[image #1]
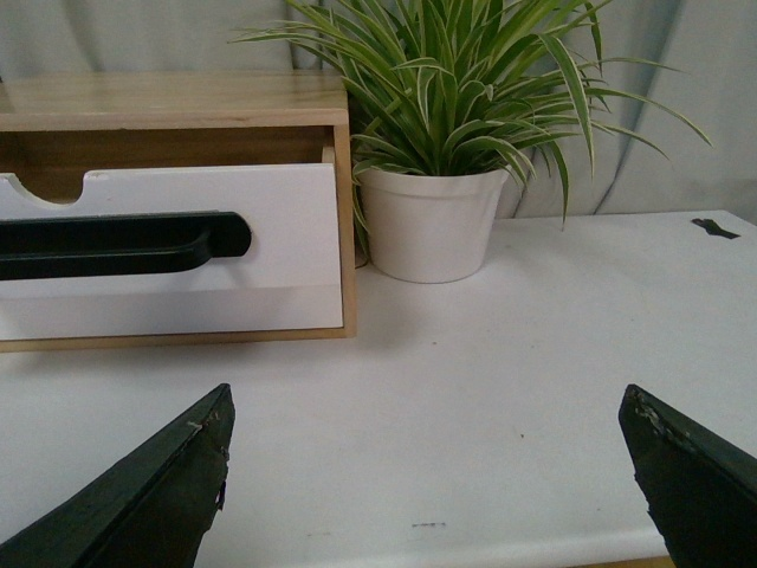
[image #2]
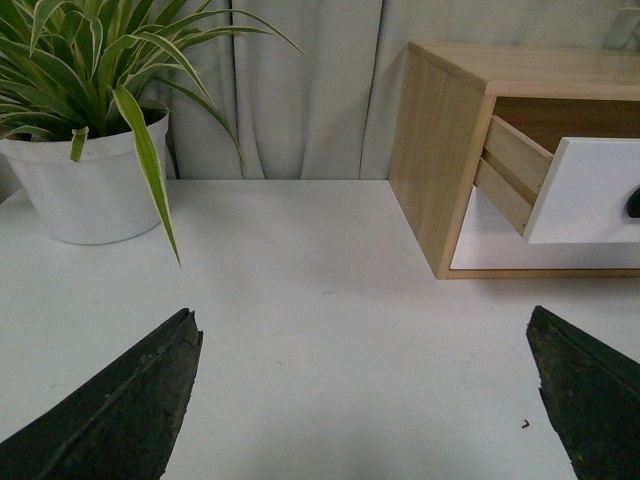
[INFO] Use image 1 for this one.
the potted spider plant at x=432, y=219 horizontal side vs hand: Right.
